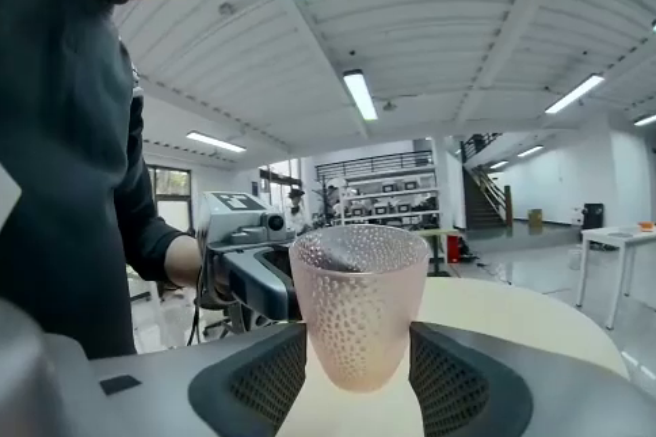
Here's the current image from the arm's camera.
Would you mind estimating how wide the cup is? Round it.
Approximately 6 cm
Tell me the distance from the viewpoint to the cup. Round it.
Approximately 9 cm
